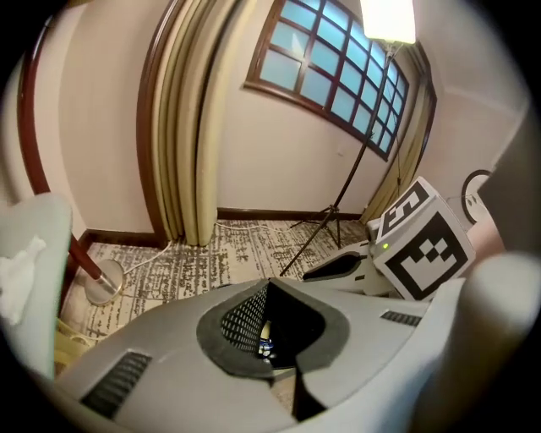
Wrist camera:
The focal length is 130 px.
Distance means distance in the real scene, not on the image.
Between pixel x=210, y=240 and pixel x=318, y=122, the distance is 111.6 cm.
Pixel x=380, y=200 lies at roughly 142.3 cm from the camera.
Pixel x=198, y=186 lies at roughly 53.0 cm from the camera.
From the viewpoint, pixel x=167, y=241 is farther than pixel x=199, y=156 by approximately 21.4 cm.
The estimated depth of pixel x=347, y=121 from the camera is 81.5 cm.
